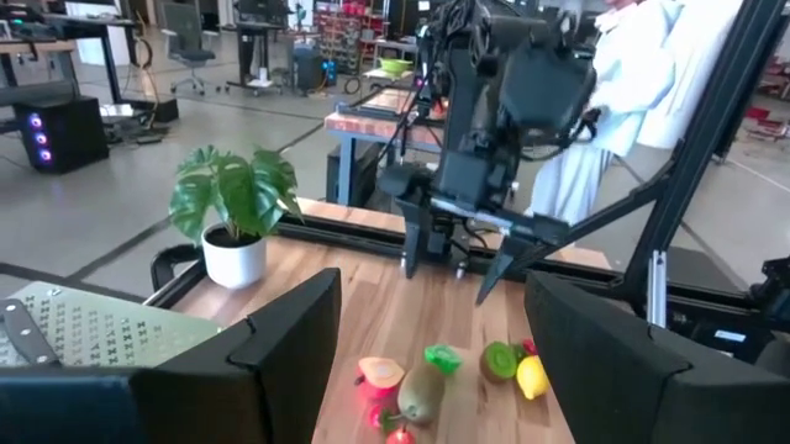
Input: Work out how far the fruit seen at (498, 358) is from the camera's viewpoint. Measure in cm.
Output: 52.7 cm
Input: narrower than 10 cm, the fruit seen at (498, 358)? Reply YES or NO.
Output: YES
